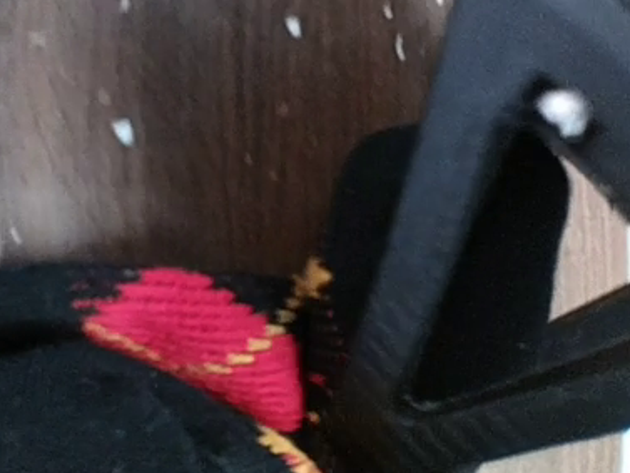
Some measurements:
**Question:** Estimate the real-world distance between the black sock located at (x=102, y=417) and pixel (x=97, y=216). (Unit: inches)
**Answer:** 1.2 in.

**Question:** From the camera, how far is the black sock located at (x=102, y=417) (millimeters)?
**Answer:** 66 mm.

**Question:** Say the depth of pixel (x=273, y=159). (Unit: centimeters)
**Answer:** 10.3 cm.

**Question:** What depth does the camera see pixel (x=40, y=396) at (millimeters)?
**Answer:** 65 mm.

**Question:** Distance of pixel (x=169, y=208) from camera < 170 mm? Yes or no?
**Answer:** Yes.

